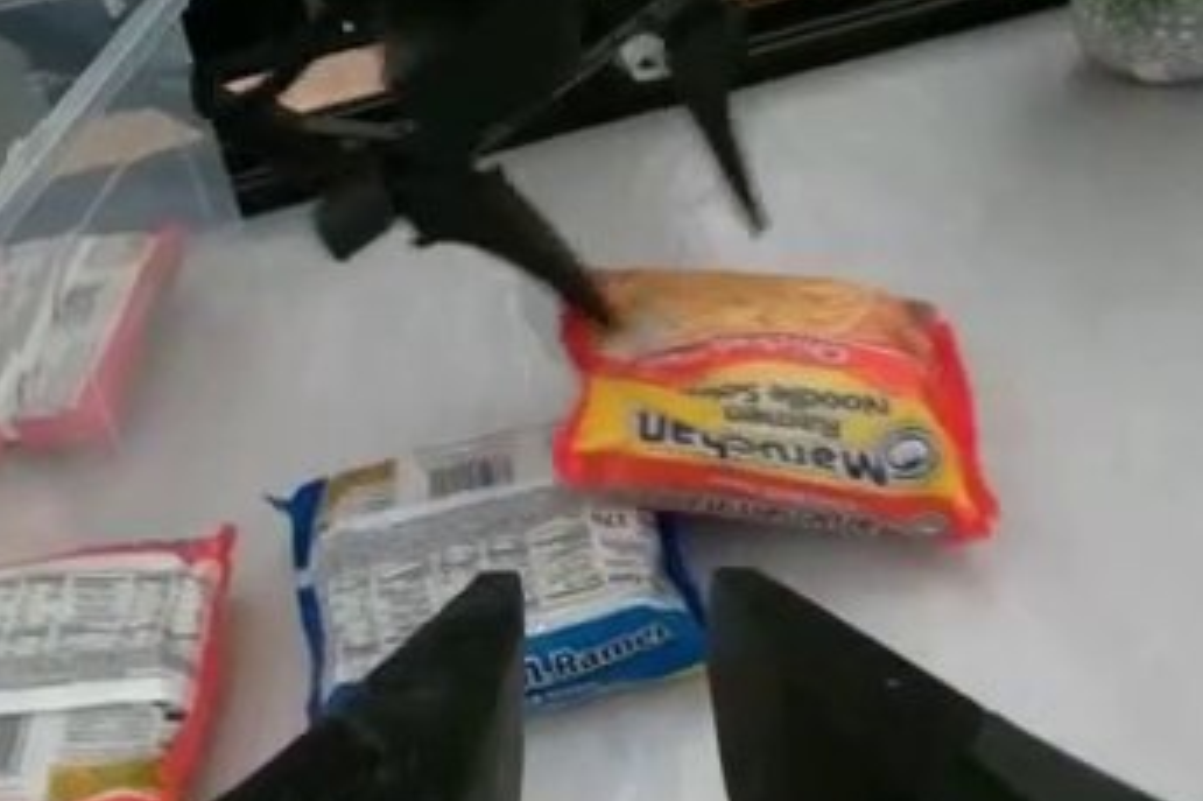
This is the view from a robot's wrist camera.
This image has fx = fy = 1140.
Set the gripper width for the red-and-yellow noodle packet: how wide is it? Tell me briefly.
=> Close to 0.124 metres.
